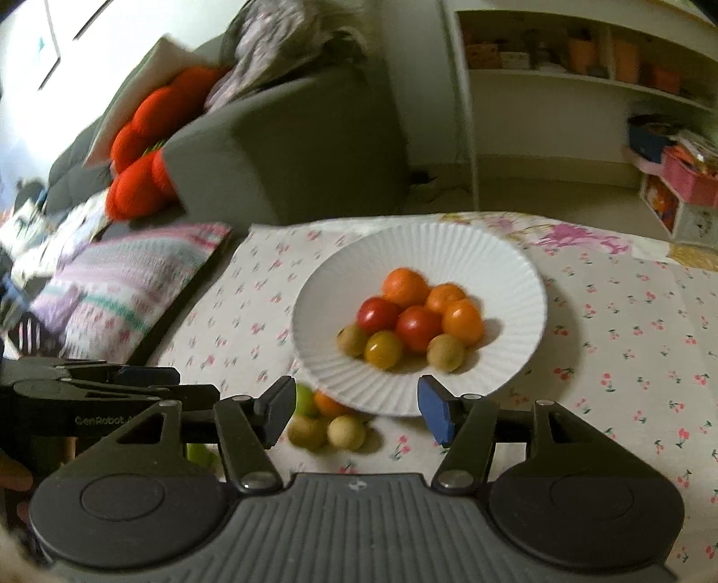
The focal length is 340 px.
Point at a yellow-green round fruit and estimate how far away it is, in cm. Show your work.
Position in the image: (345, 432)
Edges: (326, 429), (365, 435)
Apparent size = √((365 − 326)² + (435 − 429)²) = 39 px
True size ≈ 2.8 cm
Depth = focal length × true size ÷ apparent size = 340 × 2.8 ÷ 39 = 24.4 cm
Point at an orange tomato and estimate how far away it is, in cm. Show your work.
Position in the image: (462, 320)
Edges: (446, 309), (483, 333)
Apparent size = √((483 − 446)² + (333 − 309)²) = 44 px
True size ≈ 3.3 cm
Depth = focal length × true size ÷ apparent size = 340 × 3.3 ÷ 44 = 25.5 cm
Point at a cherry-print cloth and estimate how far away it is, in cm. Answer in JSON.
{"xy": [627, 353], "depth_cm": 22.1}
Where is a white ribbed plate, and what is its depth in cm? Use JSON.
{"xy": [487, 266], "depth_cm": 29.1}
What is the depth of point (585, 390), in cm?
21.4
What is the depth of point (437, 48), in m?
0.829
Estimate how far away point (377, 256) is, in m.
0.337
